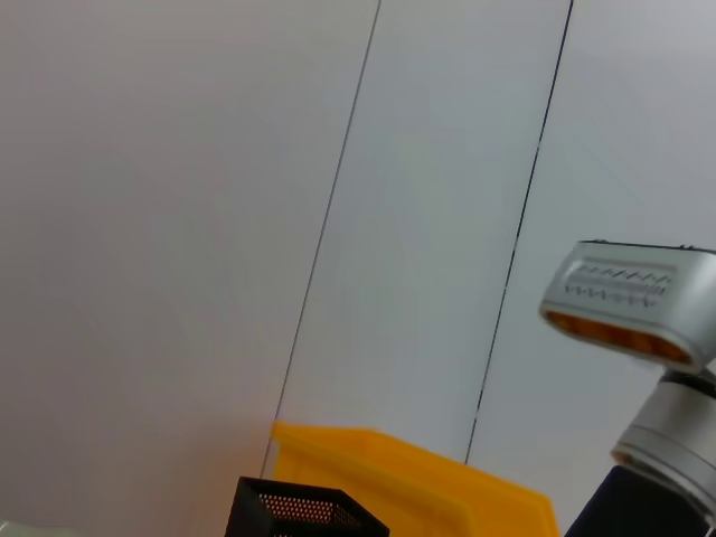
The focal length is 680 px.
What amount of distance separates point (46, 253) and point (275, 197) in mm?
210

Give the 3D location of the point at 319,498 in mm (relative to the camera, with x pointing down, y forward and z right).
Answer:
(146, 442, -20)

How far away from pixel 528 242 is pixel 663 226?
17.3 centimetres

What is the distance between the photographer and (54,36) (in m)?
0.439

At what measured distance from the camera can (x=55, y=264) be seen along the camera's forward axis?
1.508 feet

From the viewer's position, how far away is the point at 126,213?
494 mm

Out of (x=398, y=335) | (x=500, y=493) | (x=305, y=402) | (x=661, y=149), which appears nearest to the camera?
(x=500, y=493)

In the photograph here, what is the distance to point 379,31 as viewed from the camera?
68.4 cm

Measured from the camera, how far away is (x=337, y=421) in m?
0.716

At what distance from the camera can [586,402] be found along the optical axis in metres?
0.872

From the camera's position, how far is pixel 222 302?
0.574m

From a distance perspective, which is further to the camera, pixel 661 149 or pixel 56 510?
pixel 661 149

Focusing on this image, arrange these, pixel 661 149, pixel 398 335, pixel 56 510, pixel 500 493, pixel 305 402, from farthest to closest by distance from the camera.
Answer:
pixel 661 149, pixel 398 335, pixel 305 402, pixel 500 493, pixel 56 510

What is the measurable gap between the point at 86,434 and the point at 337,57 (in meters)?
0.393

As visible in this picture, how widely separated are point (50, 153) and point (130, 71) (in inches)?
3.29

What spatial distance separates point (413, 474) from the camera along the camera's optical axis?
2.000ft

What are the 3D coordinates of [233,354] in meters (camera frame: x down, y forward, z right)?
(0.071, 0.592, -0.102)

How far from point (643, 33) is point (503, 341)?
1.490 feet

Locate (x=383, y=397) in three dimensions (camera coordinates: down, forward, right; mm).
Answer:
(143, 775, 37)

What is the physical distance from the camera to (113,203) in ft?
1.593

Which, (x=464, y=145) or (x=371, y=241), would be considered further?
(x=464, y=145)

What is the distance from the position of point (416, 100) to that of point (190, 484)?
17.90 inches

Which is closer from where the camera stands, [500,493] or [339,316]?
[500,493]
